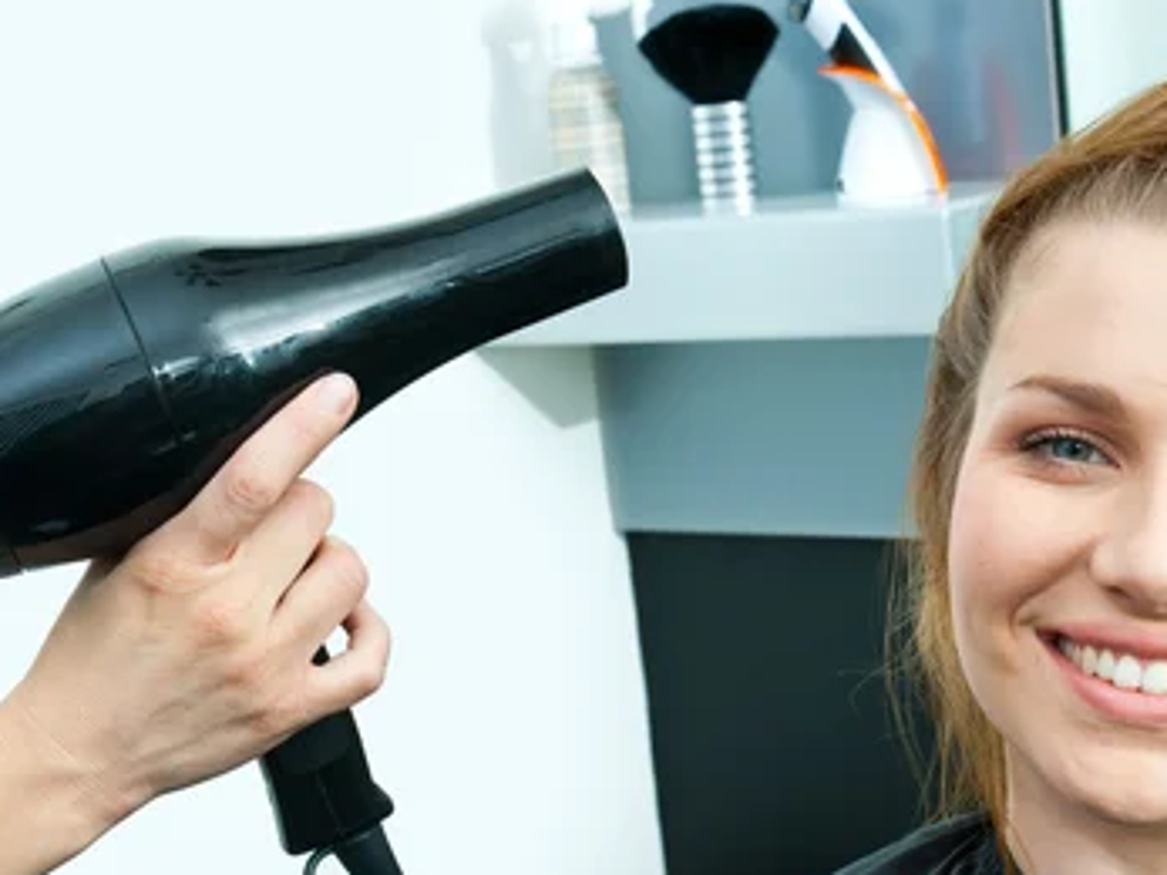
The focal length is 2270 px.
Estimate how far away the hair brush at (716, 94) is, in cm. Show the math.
Opposite edges: (734, 3), (705, 209)
True size across the line of sight: about 22.7 cm
Apparent size = sqrt((734 - 705)^2 + (209 - 3)^2) = 208 px
Depth = focal length * true size / apparent size = 2270 * 22.7 / 208 = 247.7 cm
